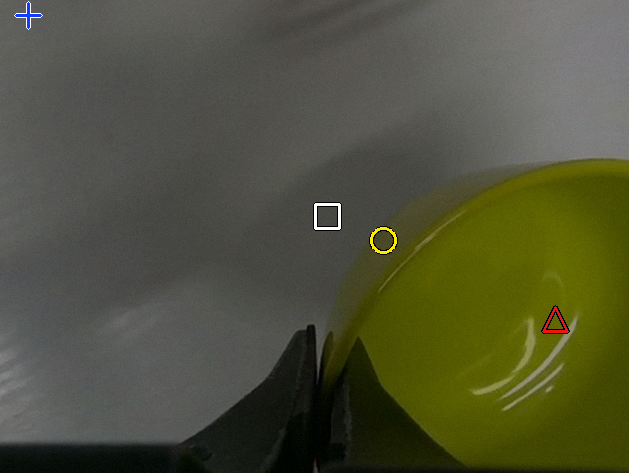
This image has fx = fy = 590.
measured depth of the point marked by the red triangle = 0.179 metres
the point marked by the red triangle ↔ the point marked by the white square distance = 0.099 metres
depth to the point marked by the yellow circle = 0.135 metres
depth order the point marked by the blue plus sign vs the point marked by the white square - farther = The point marked by the white square
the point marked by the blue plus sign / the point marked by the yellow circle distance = 0.131 metres
